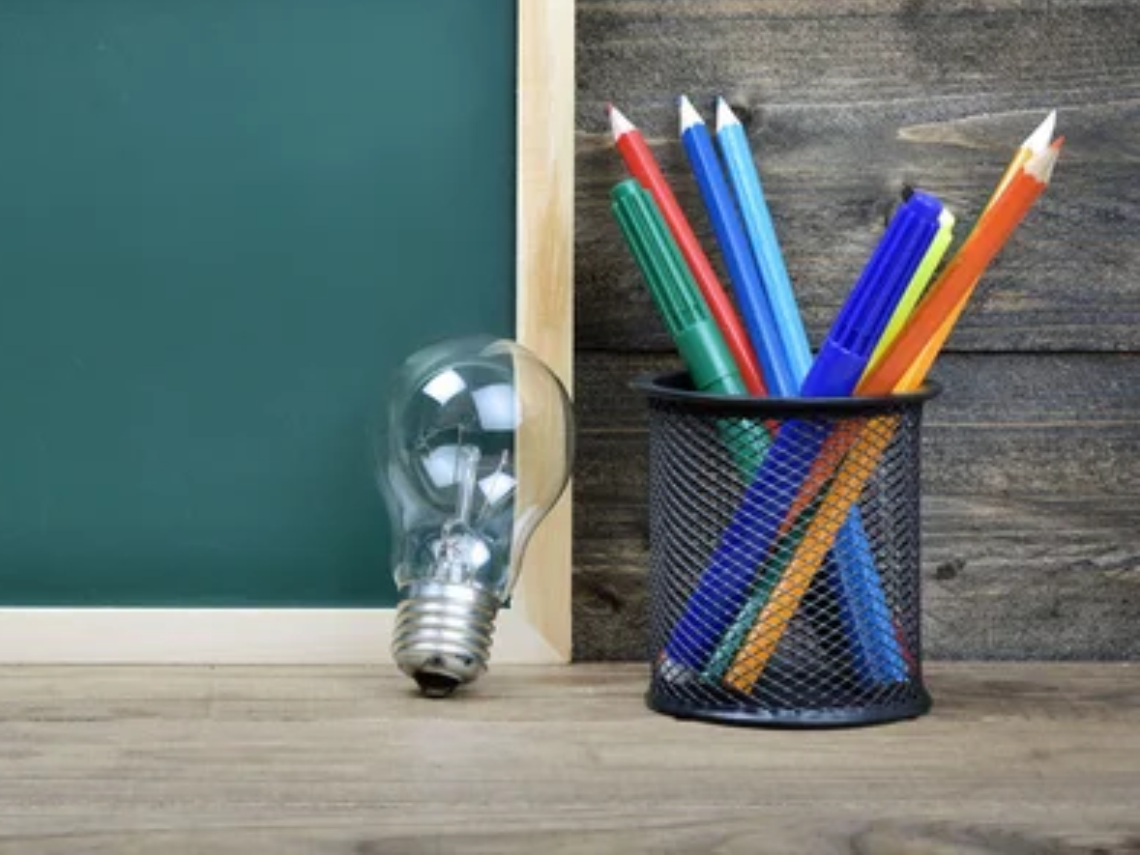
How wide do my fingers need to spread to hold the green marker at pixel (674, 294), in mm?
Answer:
13 mm
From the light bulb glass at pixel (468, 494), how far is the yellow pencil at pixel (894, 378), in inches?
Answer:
4.9 in
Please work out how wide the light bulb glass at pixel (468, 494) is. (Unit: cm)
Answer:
5.0 cm
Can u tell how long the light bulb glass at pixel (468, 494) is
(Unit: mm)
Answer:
102 mm
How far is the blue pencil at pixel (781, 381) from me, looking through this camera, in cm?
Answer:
90.5 cm
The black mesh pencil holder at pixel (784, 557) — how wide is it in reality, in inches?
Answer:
3.6 in
